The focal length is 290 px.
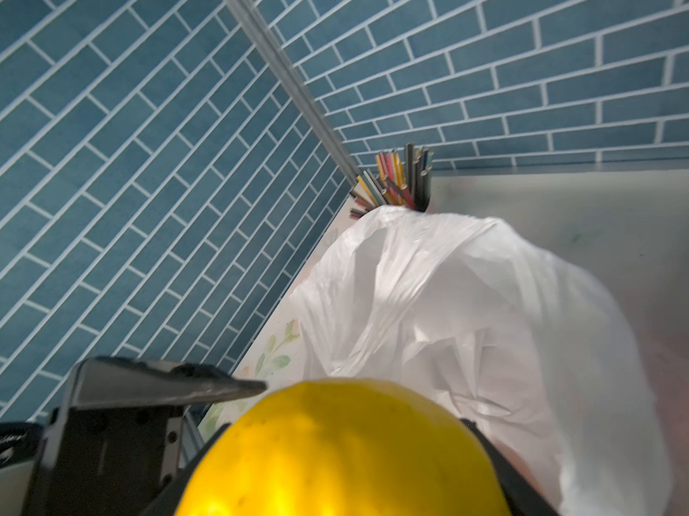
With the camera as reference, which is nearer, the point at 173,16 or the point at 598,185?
the point at 598,185

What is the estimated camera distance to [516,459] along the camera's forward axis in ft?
1.010

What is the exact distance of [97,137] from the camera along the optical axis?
1.659 feet

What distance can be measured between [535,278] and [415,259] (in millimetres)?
72

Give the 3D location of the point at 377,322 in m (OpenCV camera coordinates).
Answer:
(0.025, 0.047, 0.219)

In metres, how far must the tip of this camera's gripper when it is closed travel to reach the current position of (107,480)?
0.104

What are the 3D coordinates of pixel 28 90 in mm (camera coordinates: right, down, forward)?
(-481, -238, 449)

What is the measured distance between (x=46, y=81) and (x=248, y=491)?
67.0 centimetres

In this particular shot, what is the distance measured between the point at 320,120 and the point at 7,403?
31.92 inches

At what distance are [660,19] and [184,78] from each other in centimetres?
70.1

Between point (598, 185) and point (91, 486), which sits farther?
point (598, 185)

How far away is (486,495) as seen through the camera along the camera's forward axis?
2.49 inches

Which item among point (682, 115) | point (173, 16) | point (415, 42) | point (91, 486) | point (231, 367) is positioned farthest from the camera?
point (231, 367)

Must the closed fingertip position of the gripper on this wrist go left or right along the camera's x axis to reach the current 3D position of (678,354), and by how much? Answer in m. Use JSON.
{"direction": "right", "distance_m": 0.335}

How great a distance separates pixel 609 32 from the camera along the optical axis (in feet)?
1.166

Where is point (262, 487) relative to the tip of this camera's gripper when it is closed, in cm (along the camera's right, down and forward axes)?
(-1.5, -1.0, -3.4)

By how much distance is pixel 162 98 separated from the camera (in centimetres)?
55.9

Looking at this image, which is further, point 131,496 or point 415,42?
point 415,42

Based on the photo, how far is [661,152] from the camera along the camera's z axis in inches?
16.34

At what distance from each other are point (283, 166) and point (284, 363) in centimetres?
44.9

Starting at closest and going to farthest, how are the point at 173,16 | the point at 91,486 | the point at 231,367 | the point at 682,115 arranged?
1. the point at 91,486
2. the point at 682,115
3. the point at 173,16
4. the point at 231,367

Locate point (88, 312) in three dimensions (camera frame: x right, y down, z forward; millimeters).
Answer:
(-475, 95, 528)

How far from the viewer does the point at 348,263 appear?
0.253 m

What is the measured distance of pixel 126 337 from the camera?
572 millimetres

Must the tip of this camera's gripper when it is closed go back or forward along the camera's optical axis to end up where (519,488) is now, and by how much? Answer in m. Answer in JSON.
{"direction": "back", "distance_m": 0.024}

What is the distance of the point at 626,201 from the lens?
1.316 feet

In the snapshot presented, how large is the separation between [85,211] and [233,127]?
0.318m
